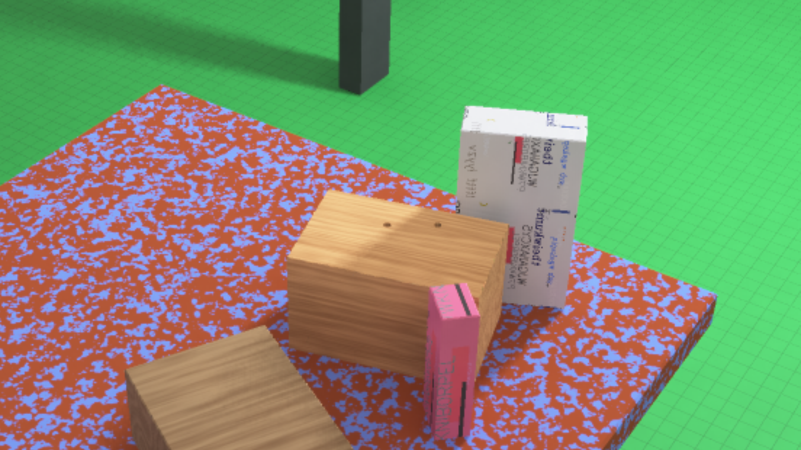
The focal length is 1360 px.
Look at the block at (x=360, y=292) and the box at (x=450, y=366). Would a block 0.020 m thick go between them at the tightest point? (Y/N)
N

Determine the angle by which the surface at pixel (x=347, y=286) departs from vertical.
0°

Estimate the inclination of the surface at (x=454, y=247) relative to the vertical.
90°

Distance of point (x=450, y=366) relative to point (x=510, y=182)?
0.145 m

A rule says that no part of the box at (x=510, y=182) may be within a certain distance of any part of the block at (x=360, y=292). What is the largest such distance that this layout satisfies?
0.005 m

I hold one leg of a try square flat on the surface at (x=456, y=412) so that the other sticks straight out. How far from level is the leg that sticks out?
0°

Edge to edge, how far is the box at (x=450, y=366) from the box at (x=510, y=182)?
0.103 m

